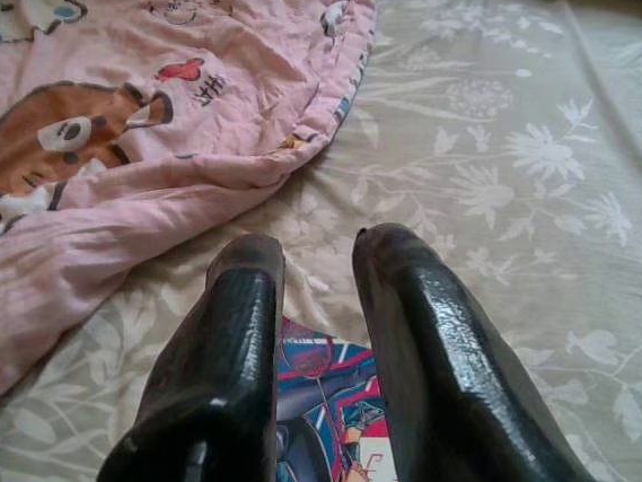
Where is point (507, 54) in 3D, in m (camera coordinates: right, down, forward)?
(0.275, -0.276, 0.664)

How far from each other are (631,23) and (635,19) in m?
0.014

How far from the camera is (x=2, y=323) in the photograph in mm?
324

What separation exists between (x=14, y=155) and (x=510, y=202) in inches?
20.85

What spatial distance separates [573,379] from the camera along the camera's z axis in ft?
1.178

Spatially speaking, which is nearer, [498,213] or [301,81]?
[498,213]

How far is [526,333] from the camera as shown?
0.384 meters

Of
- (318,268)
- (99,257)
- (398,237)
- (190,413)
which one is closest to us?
(190,413)

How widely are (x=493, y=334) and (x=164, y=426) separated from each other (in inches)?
1.90

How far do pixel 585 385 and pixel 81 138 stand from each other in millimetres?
534

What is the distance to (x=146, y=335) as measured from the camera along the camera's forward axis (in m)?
0.371

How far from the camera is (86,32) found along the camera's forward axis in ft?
2.050

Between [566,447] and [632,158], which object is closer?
[566,447]

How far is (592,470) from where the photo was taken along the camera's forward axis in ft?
1.047

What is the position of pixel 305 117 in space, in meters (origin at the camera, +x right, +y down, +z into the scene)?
(-0.019, -0.141, 0.511)

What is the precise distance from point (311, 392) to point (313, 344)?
0.039 metres

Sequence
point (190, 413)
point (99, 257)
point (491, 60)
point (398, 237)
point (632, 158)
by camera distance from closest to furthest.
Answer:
point (190, 413) < point (398, 237) < point (99, 257) < point (632, 158) < point (491, 60)

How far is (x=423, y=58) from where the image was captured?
2.133 ft

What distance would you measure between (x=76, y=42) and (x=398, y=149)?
470mm

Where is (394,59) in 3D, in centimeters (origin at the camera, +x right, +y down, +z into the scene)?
(10.5, -26.2, 64.6)

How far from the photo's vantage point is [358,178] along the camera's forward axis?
0.493 metres

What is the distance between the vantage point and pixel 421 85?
1.999 feet

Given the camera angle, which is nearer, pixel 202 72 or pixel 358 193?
pixel 358 193
